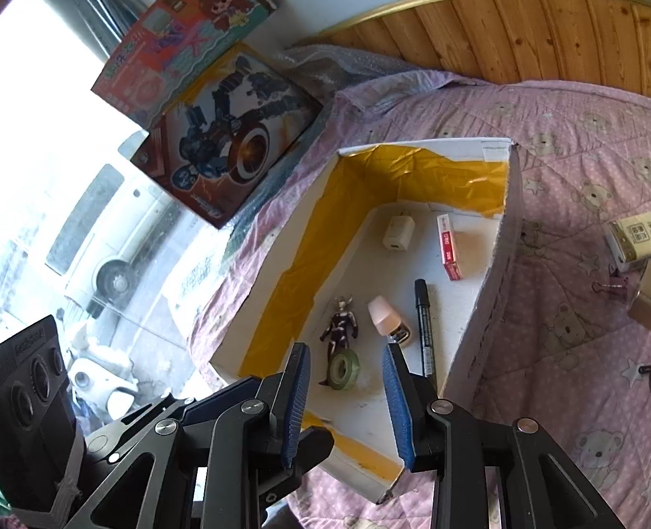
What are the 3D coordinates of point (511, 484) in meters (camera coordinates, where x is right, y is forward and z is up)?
(0.046, 0.046, -0.056)

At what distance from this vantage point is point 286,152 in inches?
28.65

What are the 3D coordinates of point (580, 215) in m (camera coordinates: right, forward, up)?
(0.294, 0.237, 0.061)

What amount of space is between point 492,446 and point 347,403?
0.848ft

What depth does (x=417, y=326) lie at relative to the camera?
30.0cm

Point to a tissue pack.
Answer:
[638,237]

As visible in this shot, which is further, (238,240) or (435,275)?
(238,240)

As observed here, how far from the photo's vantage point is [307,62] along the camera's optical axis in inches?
25.03

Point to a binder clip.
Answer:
[612, 289]

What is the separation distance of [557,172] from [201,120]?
0.757m

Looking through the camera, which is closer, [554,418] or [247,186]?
[554,418]

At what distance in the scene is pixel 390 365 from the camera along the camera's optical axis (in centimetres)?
10.2

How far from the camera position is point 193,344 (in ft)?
1.737

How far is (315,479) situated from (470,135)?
1.792ft

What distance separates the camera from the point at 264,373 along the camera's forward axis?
328 mm

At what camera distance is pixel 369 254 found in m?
0.395

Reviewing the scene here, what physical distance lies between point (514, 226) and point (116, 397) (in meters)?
2.819

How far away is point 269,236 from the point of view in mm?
572

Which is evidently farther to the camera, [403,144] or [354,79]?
[354,79]
